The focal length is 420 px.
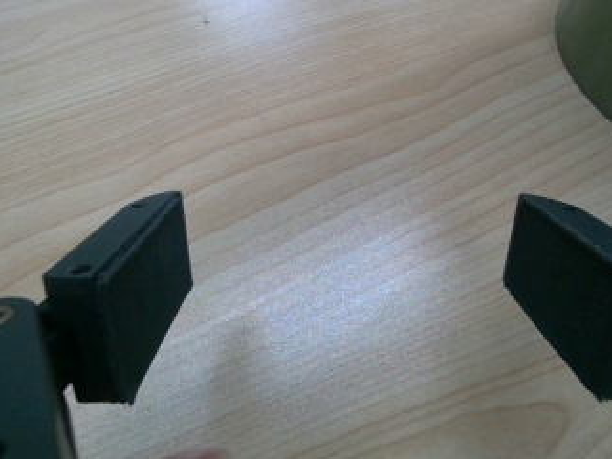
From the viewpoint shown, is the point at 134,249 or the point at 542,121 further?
the point at 542,121

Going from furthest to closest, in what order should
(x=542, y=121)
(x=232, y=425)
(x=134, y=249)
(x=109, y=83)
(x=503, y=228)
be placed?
(x=109, y=83) > (x=542, y=121) > (x=503, y=228) > (x=232, y=425) > (x=134, y=249)

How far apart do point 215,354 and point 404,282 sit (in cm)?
6.3

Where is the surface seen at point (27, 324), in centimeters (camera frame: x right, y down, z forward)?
(-4.2, 1.4, 6.5)

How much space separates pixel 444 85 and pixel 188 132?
0.360ft

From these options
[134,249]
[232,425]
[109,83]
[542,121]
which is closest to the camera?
[134,249]

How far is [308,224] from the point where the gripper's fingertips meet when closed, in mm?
40

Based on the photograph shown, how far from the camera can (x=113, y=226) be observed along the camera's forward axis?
82 mm

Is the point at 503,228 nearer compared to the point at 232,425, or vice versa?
the point at 232,425

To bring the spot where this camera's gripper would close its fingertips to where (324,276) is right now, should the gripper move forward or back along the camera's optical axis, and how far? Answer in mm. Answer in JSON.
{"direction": "forward", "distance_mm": 29}

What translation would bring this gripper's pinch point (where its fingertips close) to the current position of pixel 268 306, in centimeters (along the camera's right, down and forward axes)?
(-2.1, 2.9, 2.5)

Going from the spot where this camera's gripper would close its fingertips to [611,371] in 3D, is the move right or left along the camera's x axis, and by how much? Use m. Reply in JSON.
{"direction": "right", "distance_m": 0.044}

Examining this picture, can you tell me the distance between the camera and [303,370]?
123 millimetres

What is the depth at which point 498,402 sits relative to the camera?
116mm

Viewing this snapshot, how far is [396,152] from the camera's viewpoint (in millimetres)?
160

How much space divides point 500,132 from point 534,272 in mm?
89

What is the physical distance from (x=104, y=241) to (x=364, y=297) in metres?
0.08

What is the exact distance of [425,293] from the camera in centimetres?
13.2

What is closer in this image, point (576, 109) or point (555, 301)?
point (555, 301)

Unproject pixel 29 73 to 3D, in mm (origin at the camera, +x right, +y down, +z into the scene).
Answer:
(-124, -70, 191)

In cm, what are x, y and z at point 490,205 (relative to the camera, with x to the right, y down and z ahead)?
(6.7, -0.9, 14.6)

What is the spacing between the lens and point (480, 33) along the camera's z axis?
0.19 m

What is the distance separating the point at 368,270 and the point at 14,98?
16.8 cm

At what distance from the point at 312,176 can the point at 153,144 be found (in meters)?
0.07

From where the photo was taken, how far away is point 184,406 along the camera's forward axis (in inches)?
4.72

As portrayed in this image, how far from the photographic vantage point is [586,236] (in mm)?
77

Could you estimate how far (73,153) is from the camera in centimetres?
16.7
